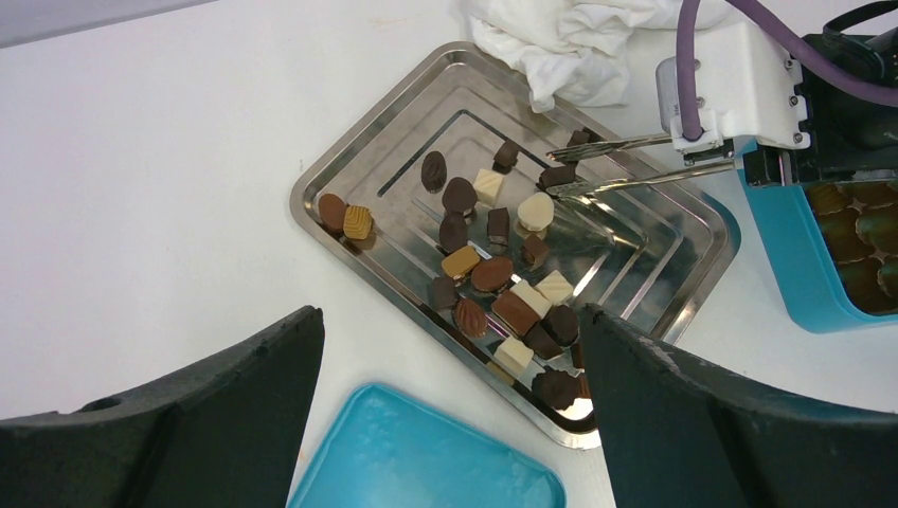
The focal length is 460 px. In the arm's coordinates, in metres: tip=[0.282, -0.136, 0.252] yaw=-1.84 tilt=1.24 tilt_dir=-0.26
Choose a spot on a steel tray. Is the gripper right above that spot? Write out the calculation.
Steel tray: pixel (644, 242)
Spot straight below the gripper: (463, 381)
Error right in the image ≈ 0.163 m
Error up in the image ≈ 0.119 m
Image right, in the arm's axes = (cos(yaw), sin(yaw)) = (cos(-1.84), sin(-1.84)) = (-0.266, -0.964)
Image up, in the arm's axes = (-sin(yaw), cos(yaw)) = (0.964, -0.266)
Move = error right · image right + error up · image up = 0.163 · (-0.266, -0.964) + 0.119 · (0.964, -0.266) = (0.071, -0.189) m
Target = tip + move = (0.282, -0.136) + (0.071, -0.189) = (0.353, -0.325) m
Distance to move = √(0.071² + (-0.189)²) = 0.202 m
Lined up (within 0.02 m)? 0.202 ≥ 0.02, so no
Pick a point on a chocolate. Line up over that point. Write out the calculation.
Chocolate: pixel (434, 161)
Spot straight below the gripper: (463, 381)
Error right in the image ≈ -0.024 m
Error up in the image ≈ 0.197 m
Image right, in the arm's axes = (cos(yaw), sin(yaw)) = (cos(-1.84), sin(-1.84)) = (-0.266, -0.964)
Image up, in the arm's axes = (-sin(yaw), cos(yaw)) = (0.964, -0.266)
Move = error right · image right + error up · image up = -0.024 · (-0.266, -0.964) + 0.197 · (0.964, -0.266) = (0.196, -0.029) m
Target = tip + move = (0.282, -0.136) + (0.196, -0.029) = (0.478, -0.165) m
Distance to move = √(0.196² + (-0.029)²) = 0.198 m
Lined up before moving (within 0.02 m)? 0.198 ≥ 0.02, so no
